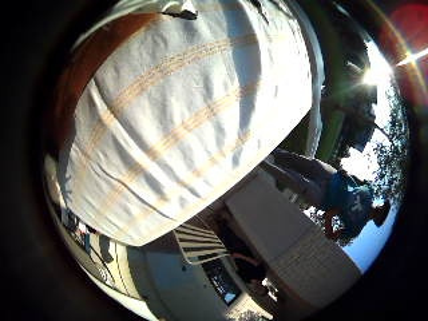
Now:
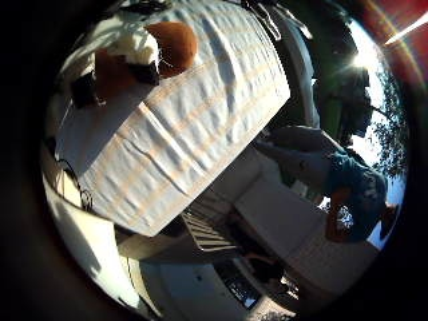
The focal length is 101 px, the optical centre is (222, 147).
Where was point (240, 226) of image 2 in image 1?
[228, 225]
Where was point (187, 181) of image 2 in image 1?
[176, 208]
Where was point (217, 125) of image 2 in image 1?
[222, 143]
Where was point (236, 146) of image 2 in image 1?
[243, 169]
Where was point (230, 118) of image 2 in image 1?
[243, 134]
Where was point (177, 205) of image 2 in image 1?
[164, 227]
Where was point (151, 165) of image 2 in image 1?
[127, 192]
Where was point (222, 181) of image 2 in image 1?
hidden
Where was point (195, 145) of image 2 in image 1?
[187, 170]
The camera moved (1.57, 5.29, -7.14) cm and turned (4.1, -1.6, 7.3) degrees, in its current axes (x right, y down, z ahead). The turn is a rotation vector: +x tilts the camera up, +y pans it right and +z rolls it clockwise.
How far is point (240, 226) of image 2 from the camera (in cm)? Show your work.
In image 1: (228, 225)
Lens distortion: too large to triangulate
Depth ≈ 144.8 cm
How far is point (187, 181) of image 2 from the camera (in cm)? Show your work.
In image 1: (176, 208)
Lens distortion: too large to triangulate
Depth ≈ 21.8 cm
